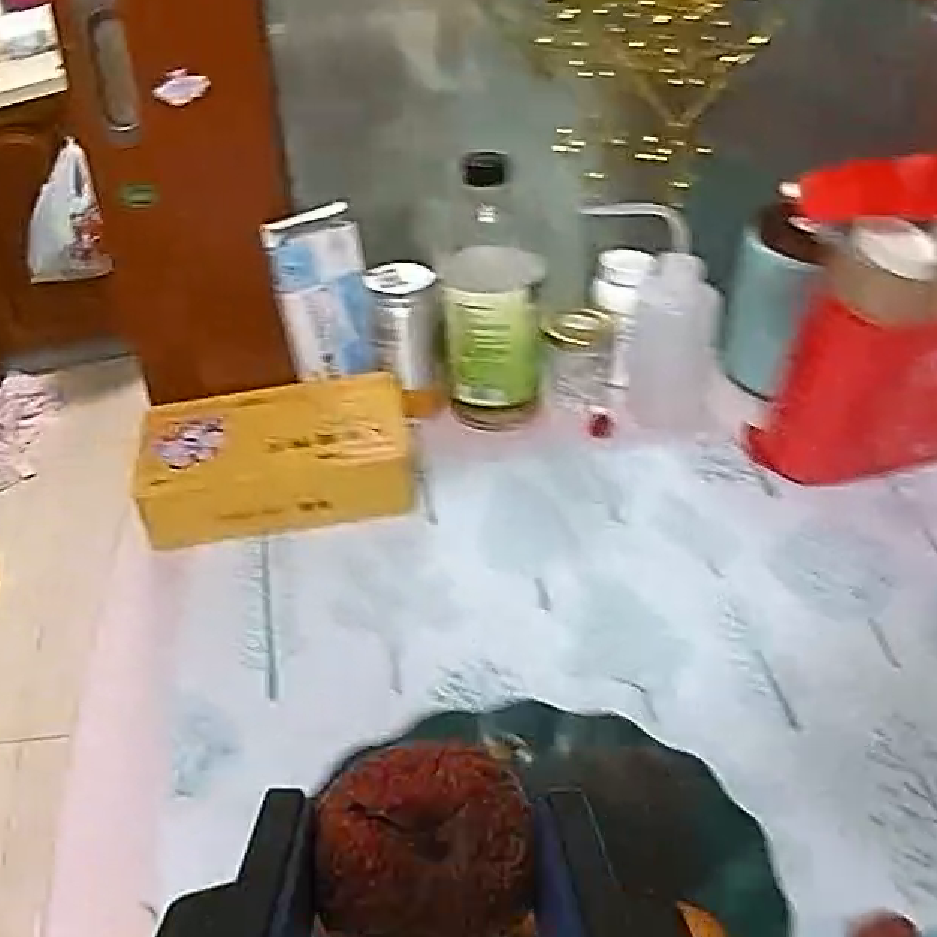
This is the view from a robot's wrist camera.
<question>Would a gripper entering from the right border of the photo reach the yellow box seen at <280, 458> sooner than one entering from the left border?</question>
<answer>no</answer>
<question>If the dark red rough-skinned fruit seen at <422, 863> and the yellow box seen at <280, 458> were each packed in a box cut exactly to size, which box would the dark red rough-skinned fruit seen at <422, 863> go into, the smaller box or the bigger box?</question>
<answer>the smaller box</answer>
<question>After the wrist spins the camera 360 degrees about its viewing axis, where does the dark green fruit plate seen at <721, 846> appear, left or right?</question>
<answer>right</answer>
